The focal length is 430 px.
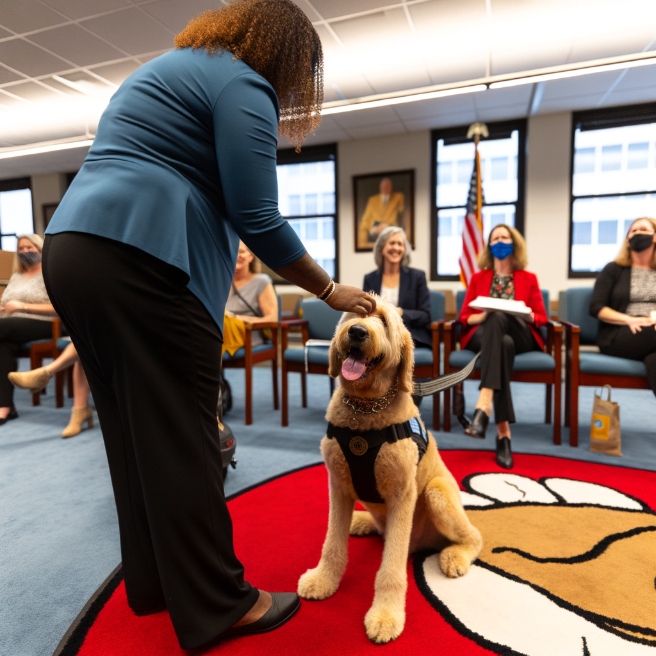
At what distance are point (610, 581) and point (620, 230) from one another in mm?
5658

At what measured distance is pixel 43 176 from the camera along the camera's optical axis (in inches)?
330

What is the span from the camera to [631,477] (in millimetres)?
2225

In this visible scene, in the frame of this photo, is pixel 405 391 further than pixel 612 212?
No

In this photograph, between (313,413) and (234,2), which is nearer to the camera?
(234,2)

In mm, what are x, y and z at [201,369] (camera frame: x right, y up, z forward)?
(-297, -97, 1003)

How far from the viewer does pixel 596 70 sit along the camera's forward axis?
11.4 feet

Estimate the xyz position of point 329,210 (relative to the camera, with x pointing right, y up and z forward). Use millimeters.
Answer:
(26, 1927, 7012)

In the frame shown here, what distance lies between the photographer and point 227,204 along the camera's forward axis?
0.94 meters

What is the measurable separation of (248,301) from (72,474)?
1.75 meters

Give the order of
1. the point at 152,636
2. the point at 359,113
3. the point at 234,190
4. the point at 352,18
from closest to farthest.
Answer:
1. the point at 234,190
2. the point at 152,636
3. the point at 352,18
4. the point at 359,113

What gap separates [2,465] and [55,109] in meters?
5.24

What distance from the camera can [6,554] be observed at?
1643mm

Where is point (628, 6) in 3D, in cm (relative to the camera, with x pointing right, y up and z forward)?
(259, 277, 368)

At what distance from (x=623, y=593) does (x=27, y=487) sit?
8.71 feet

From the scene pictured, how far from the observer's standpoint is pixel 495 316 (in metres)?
2.75

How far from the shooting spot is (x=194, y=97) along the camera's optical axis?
90 cm

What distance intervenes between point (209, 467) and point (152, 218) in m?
0.58

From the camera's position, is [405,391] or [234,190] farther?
[405,391]

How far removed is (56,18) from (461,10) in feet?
11.7

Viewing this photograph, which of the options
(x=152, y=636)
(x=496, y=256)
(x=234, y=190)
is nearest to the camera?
(x=234, y=190)

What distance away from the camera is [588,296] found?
312 cm

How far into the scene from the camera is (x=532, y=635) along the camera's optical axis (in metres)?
1.18
